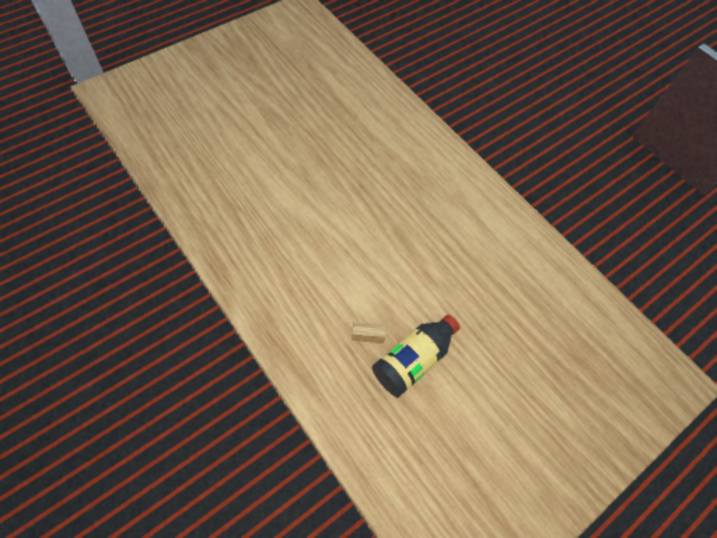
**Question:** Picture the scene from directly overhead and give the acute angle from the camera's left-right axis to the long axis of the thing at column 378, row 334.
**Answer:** about 4°

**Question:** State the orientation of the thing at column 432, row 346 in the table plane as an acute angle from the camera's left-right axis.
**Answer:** about 42°

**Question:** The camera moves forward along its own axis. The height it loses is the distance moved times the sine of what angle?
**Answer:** about 62°

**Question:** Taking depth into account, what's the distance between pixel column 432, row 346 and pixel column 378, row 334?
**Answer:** about 0.085 meters

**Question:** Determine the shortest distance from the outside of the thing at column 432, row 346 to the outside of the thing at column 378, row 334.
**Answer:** about 0.020 meters

